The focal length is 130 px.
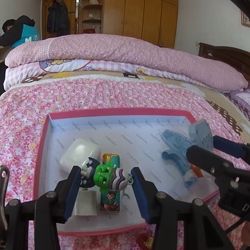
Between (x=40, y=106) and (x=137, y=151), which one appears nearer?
(x=137, y=151)

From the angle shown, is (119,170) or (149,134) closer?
(119,170)

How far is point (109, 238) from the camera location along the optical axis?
4.24 inches

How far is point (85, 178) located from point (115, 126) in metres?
0.135

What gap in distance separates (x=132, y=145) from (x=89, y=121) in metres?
0.082

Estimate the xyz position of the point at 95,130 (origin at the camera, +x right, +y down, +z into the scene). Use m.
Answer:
(-0.050, 0.009, 0.213)

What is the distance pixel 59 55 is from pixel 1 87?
924 millimetres

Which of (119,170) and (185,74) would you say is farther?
(185,74)

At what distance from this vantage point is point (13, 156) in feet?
0.454

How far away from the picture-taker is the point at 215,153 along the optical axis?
9.7 centimetres

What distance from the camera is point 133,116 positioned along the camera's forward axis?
23.6cm

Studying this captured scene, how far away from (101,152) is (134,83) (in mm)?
366

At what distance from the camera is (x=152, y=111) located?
241 millimetres

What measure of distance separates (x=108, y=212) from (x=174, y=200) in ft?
0.315

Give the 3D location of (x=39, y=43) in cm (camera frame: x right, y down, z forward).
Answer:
(-43.1, -45.6, 48.8)

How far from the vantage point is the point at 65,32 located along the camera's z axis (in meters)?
2.128

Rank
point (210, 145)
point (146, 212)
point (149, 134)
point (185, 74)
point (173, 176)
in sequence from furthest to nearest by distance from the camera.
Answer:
point (185, 74) → point (149, 134) → point (173, 176) → point (210, 145) → point (146, 212)

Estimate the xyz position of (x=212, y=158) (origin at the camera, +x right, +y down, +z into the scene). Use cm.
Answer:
(8.1, 2.7, 9.6)

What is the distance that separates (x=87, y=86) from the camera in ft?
1.240

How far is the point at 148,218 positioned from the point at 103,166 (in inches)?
2.34

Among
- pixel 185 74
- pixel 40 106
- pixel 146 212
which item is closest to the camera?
pixel 146 212

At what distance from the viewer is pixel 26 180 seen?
0.419 feet

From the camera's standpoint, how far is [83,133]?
8.02 inches
